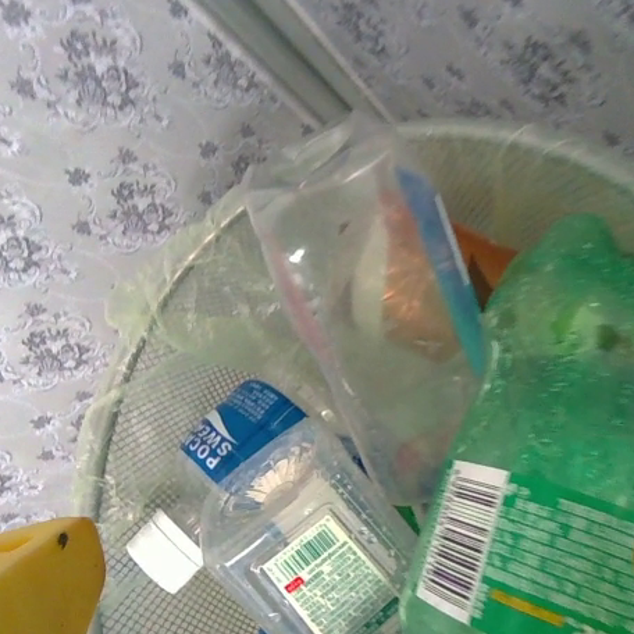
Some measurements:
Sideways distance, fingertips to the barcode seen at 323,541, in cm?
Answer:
left: 1.4 cm
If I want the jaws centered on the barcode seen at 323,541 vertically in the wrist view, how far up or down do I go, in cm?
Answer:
down: 6.6 cm
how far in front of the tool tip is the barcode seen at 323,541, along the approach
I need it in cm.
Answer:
6.3 cm
